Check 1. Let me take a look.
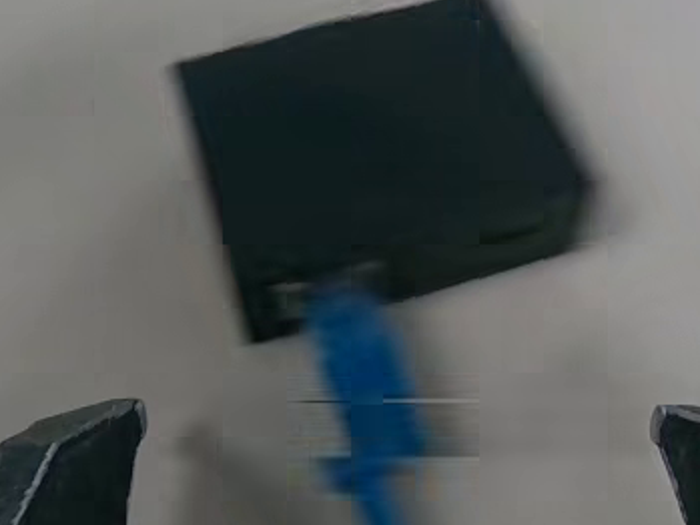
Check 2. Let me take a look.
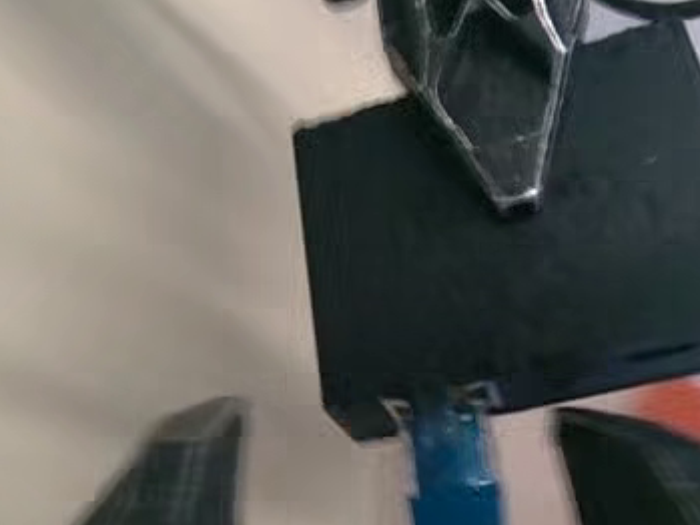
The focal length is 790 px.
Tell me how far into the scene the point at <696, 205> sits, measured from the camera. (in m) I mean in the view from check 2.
Approximately 0.104 m
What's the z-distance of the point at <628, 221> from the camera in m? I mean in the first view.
Approximately 0.132 m
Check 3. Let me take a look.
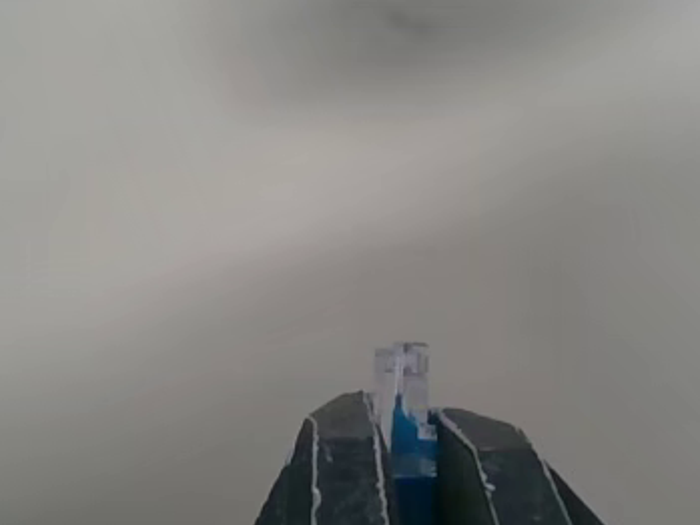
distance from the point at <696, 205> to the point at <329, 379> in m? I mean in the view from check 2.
Approximately 0.054 m
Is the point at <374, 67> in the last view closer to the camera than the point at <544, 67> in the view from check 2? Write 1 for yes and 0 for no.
0
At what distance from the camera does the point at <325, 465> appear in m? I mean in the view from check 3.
Approximately 0.073 m
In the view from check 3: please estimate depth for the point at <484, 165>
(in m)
Approximately 0.158 m
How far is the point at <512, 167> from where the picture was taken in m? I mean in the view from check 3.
Approximately 0.157 m
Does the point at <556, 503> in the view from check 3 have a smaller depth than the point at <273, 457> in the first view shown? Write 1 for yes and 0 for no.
1
